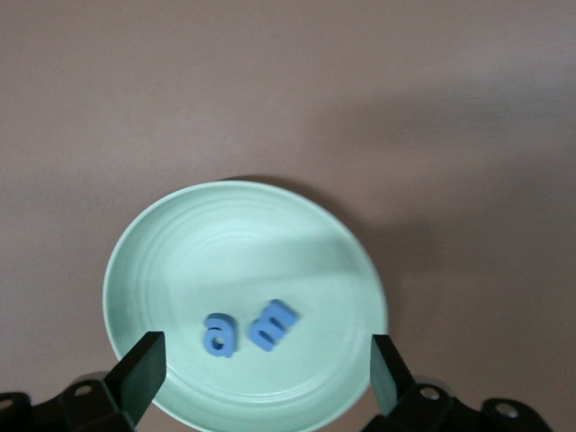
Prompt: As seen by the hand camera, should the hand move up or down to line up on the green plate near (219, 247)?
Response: Up.

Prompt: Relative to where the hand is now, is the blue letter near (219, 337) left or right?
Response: Left.

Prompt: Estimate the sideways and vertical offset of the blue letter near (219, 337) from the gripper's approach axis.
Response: Left: 4.6cm / down: 3.9cm.

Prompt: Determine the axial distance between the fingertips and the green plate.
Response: 9.3cm.

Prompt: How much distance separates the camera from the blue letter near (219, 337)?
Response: 27.0cm.

